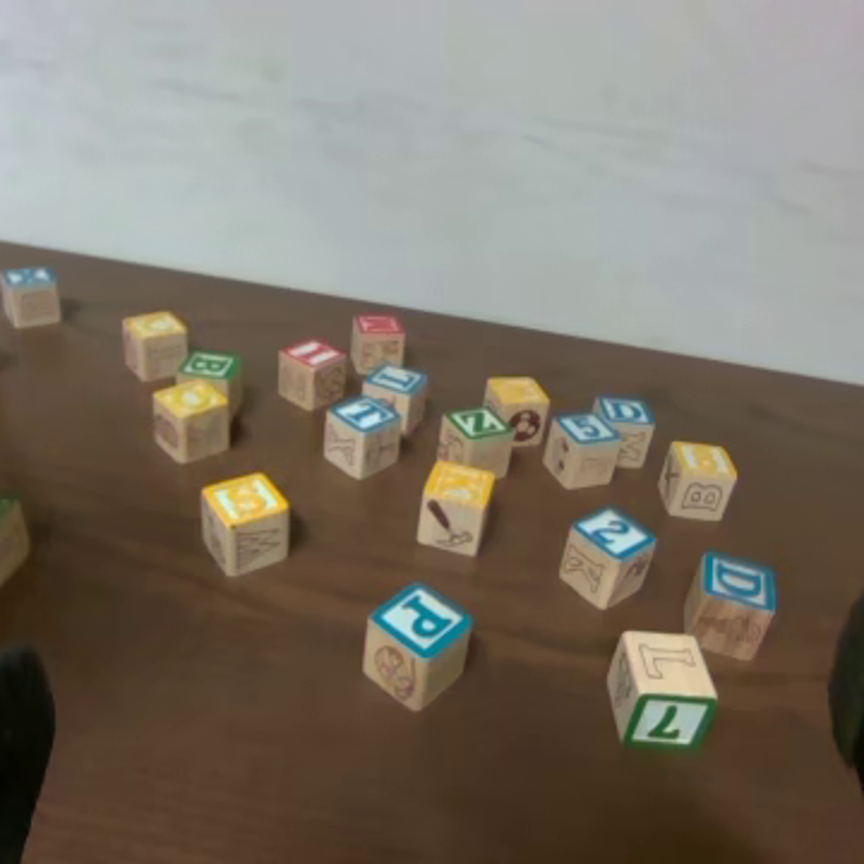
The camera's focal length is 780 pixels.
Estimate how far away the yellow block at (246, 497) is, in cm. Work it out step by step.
True size ≈ 2.7 cm
Edges: (215, 507), (275, 490)
Size in the image = √((275 − 215)² + (507 − 490)²) = 62 px
Depth = focal length × true size / size in the image = 780 × 2.7 / 62 = 34.0 cm
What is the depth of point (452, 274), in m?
0.614
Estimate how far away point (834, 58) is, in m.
0.507
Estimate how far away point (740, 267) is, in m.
0.582
